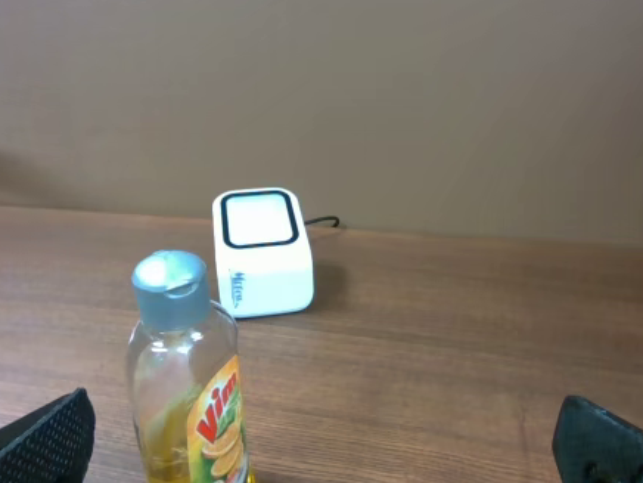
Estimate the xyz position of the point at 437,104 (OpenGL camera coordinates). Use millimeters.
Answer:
(135, 159, -554)

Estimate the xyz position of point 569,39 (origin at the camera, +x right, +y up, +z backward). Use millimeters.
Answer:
(262, 213, -498)

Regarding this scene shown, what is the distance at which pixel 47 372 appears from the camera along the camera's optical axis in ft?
1.270

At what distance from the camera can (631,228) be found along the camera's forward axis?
57.4 centimetres

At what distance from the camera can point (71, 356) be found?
406mm

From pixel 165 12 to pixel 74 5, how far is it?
12.1cm

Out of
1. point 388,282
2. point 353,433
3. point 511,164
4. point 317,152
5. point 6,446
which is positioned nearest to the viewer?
point 6,446

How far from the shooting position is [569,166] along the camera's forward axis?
55.6 cm

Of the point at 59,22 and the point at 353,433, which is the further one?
the point at 59,22

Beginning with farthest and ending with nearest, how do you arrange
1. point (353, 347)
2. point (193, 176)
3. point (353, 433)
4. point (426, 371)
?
point (193, 176)
point (353, 347)
point (426, 371)
point (353, 433)

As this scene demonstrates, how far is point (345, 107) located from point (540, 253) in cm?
29.1

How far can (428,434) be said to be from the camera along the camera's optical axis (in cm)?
32.6

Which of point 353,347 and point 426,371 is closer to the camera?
point 426,371

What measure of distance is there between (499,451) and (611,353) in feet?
0.528

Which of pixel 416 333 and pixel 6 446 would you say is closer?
pixel 6 446

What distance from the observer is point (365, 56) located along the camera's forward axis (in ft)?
1.792

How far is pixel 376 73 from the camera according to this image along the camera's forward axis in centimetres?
55.1

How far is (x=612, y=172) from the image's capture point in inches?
21.62

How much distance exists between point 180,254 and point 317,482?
0.580 feet

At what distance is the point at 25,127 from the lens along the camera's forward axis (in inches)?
26.61

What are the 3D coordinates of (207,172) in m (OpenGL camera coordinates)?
(-0.155, 0.094, -0.651)

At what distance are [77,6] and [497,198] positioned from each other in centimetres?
56.8

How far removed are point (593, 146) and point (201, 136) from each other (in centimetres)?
47.8
